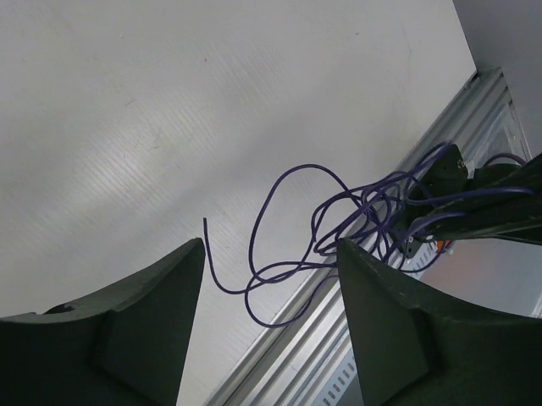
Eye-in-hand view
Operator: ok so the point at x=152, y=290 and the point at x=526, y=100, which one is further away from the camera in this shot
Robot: the point at x=526, y=100
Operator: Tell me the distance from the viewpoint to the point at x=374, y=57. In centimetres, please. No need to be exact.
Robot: 44 cm
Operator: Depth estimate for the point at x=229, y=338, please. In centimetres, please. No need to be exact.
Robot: 36 cm
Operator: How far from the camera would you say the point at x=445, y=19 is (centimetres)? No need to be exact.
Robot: 52 cm
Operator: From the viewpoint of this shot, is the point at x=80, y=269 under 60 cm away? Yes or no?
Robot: yes
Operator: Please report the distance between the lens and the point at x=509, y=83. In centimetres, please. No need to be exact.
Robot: 61 cm
